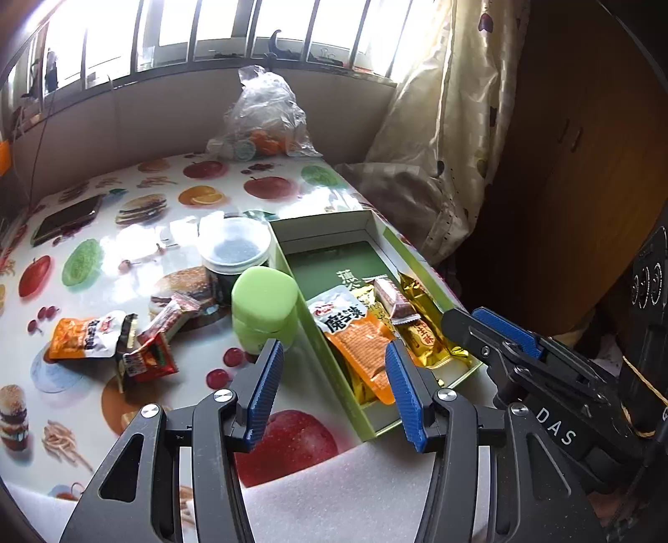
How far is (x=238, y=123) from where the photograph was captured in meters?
0.413

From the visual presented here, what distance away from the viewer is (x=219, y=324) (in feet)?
0.747

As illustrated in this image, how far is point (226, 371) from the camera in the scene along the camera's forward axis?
19.9cm

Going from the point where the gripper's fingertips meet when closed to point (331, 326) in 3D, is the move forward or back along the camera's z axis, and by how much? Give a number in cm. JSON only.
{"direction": "forward", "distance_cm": 9.5}

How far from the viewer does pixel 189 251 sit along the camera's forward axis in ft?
0.922

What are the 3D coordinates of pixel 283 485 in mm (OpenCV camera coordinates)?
(-35, 150, 142)

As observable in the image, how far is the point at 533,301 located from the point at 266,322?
2.939ft

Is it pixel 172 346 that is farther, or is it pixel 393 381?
pixel 172 346

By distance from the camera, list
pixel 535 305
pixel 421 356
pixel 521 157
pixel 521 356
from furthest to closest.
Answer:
1. pixel 535 305
2. pixel 521 157
3. pixel 421 356
4. pixel 521 356

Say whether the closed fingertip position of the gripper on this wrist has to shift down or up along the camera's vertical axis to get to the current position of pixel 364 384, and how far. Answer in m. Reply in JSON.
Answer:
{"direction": "down", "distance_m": 0.048}

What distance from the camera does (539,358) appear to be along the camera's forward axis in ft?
0.394

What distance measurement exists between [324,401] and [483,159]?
2.189 feet

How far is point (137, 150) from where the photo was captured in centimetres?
41.5

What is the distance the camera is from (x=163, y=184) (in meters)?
0.371

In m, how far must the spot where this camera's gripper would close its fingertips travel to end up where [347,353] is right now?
0.082

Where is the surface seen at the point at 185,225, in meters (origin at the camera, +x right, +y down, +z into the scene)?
(-0.203, -0.076, 0.309)

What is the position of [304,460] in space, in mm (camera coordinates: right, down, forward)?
(-21, 140, 165)

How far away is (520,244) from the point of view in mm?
689

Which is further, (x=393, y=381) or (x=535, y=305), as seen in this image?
(x=535, y=305)

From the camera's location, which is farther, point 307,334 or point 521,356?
point 307,334

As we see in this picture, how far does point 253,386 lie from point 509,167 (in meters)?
0.873

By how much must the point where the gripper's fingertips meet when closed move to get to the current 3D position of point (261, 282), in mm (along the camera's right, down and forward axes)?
(-53, -33, 60)

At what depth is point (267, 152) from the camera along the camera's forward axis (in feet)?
1.595

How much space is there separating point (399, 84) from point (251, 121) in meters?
0.490

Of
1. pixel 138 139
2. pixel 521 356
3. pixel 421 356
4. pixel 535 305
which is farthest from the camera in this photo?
pixel 535 305

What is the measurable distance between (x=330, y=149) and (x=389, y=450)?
2.379ft

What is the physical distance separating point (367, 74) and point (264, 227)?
2.098 feet
